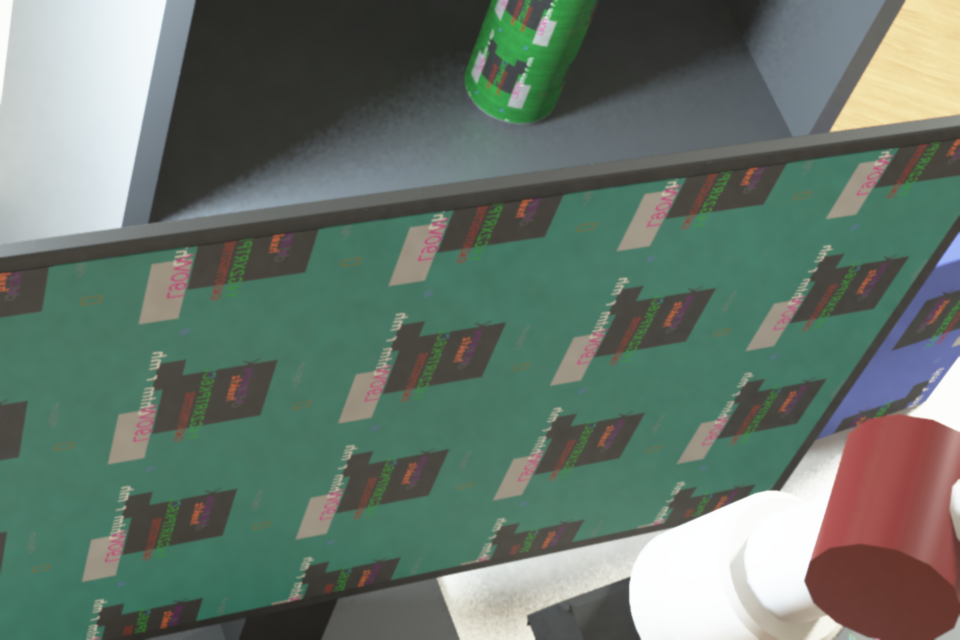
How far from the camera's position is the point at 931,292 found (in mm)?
1355

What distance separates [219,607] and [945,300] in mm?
500

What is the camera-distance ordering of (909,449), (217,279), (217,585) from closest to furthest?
(909,449), (217,279), (217,585)

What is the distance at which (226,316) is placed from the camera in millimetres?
942

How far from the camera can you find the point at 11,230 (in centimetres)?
136.4

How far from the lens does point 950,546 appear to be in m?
0.812

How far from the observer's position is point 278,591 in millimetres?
1190

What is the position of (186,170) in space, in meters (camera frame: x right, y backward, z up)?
(-0.151, -1.141, 0.077)

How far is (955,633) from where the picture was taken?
1384 millimetres

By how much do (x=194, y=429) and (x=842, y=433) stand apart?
23.83 inches

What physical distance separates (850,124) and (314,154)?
6.241 feet

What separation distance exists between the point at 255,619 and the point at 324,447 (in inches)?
7.89

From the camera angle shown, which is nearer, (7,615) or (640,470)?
(7,615)

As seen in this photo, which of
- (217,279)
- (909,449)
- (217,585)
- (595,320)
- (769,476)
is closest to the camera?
(909,449)

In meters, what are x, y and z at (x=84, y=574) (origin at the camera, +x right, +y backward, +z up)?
(-0.196, -1.095, -0.126)

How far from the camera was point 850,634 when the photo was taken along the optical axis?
136.4 cm

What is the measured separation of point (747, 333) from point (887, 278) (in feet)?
0.254

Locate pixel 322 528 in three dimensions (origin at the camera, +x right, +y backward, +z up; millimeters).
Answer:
(-82, -1145, -108)

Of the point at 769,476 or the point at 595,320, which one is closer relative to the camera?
the point at 595,320

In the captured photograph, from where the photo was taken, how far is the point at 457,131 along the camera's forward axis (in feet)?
3.948

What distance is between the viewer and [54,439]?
97.7cm

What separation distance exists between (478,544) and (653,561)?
12.08 inches

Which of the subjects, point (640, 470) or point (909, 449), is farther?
point (640, 470)
